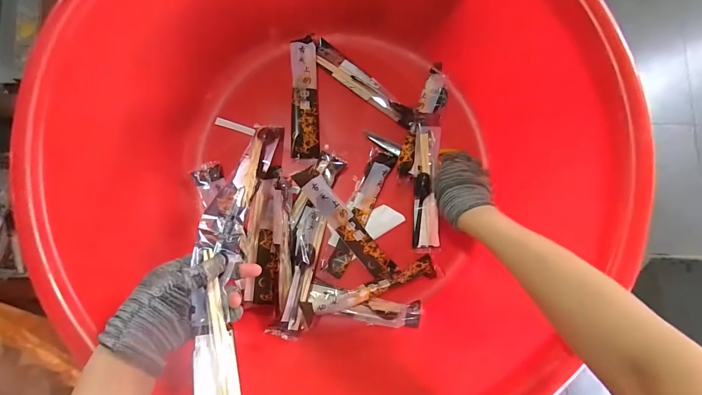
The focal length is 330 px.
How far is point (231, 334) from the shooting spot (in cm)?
33.9

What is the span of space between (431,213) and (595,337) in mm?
302

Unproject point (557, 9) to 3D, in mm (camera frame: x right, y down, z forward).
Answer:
(272, -247, 430)

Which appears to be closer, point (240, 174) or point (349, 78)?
point (240, 174)

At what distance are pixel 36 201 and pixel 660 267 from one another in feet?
5.470

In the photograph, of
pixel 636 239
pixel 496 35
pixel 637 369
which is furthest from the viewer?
pixel 496 35

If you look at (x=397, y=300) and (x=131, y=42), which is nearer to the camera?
(x=131, y=42)

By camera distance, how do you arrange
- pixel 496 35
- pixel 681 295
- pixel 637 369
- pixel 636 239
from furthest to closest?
pixel 681 295 > pixel 496 35 > pixel 636 239 > pixel 637 369

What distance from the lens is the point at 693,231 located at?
1.231m

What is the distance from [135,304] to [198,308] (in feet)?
0.210

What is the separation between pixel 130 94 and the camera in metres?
0.452

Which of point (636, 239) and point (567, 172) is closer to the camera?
point (636, 239)

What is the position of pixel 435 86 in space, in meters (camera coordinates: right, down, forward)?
(0.150, -0.196, 0.580)

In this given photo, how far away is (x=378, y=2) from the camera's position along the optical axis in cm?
59.8

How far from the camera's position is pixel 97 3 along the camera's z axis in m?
0.372

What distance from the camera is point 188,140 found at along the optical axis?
560mm

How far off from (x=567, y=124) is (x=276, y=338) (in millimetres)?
516

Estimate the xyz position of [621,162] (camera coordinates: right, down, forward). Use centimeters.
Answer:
(30.8, -4.0, 37.2)

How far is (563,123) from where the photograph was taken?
45.0 centimetres

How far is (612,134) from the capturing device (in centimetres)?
38.3

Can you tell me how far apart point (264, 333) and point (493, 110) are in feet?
1.696

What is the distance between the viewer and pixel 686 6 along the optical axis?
148.9cm

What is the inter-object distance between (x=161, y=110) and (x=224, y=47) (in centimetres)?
14.7
